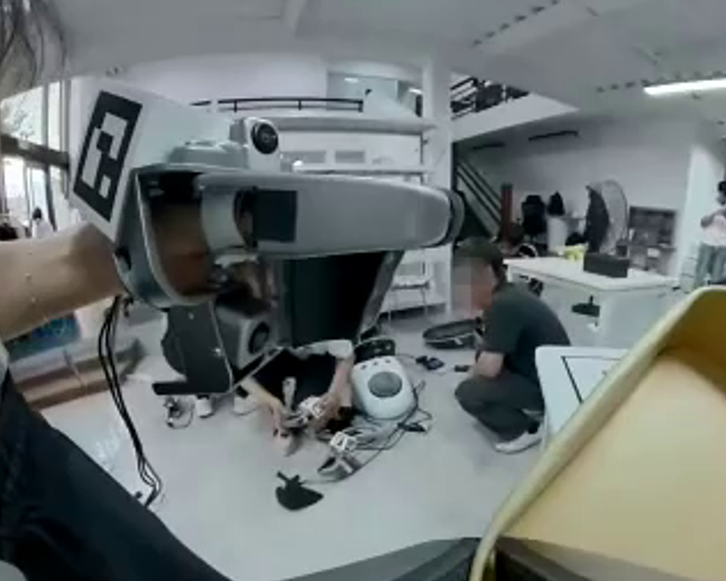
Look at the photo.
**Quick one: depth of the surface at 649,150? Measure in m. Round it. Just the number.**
4.2

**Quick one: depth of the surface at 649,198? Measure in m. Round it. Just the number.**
4.3

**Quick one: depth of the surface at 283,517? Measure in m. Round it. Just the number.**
1.3

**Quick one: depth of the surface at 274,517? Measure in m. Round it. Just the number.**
1.3

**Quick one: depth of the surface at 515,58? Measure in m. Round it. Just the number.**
3.5

